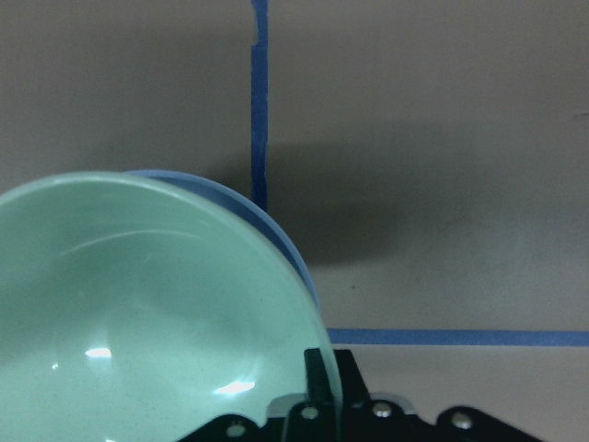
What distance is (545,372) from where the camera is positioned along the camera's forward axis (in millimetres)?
271

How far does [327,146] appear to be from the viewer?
25.6 cm

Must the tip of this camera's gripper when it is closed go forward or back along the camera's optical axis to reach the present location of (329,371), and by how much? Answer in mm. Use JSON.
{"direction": "back", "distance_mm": 22}

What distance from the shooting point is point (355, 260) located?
0.864 feet

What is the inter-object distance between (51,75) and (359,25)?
0.604 ft

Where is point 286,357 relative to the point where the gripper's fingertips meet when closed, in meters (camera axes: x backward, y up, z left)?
(-0.029, -0.002, 0.017)

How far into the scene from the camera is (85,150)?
0.839 feet

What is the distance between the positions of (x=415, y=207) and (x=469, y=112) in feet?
0.212

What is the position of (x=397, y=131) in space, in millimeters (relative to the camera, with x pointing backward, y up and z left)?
(-256, 55, -60)

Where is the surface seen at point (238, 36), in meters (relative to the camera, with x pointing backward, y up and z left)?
(-0.250, 0.109, 0.034)

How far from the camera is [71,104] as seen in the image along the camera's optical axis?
0.830ft

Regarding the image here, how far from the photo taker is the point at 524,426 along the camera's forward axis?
0.274 m

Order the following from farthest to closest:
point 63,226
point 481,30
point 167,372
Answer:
point 481,30
point 167,372
point 63,226

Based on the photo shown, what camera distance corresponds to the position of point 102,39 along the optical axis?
0.250m

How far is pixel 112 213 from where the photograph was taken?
17.4 cm

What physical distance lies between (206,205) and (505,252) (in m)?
0.190

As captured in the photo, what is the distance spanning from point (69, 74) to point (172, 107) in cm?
6.3

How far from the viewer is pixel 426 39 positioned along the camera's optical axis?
0.251 meters

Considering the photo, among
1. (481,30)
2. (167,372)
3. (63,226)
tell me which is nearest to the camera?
(63,226)

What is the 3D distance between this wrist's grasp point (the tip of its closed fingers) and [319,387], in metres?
0.032

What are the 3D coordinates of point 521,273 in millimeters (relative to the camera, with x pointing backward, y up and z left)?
(-265, -32, -139)

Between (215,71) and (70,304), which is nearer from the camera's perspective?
(70,304)

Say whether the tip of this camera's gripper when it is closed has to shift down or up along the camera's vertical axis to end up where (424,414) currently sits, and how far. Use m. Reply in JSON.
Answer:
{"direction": "down", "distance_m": 0.065}

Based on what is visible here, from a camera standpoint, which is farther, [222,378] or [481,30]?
[481,30]

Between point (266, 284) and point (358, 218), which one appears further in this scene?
point (358, 218)

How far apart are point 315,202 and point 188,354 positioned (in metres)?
0.112

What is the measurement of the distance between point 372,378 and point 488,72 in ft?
0.654
